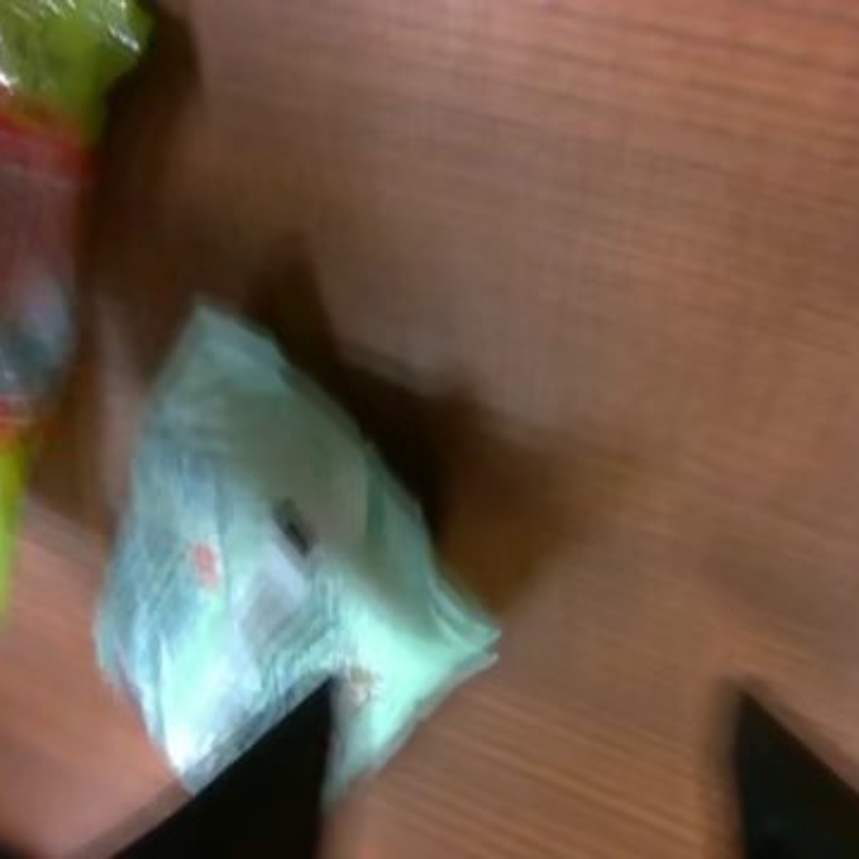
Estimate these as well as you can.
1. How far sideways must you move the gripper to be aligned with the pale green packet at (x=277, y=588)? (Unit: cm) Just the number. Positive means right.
-4.4
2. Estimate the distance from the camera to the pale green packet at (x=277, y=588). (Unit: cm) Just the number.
13.4
